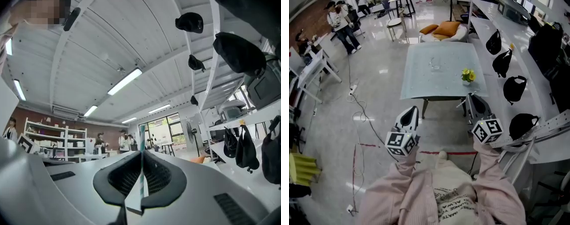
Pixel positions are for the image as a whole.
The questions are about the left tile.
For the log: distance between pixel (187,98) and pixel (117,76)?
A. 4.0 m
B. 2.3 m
A
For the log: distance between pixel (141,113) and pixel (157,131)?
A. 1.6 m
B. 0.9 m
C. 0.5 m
A
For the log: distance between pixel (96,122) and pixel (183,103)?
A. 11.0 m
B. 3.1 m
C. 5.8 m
C
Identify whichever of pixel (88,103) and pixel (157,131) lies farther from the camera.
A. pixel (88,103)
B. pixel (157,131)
B
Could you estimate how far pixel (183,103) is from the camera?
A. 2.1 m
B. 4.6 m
B
